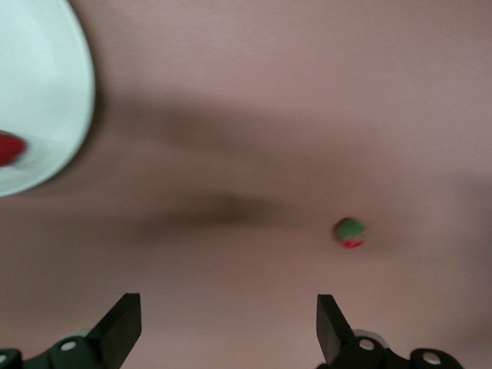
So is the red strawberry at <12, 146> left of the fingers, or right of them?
Left.
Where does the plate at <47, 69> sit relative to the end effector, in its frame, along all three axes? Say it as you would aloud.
Fourteen centimetres left; fifteen centimetres up; seven centimetres forward.
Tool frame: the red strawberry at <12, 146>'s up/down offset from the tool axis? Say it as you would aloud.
Nine centimetres up.
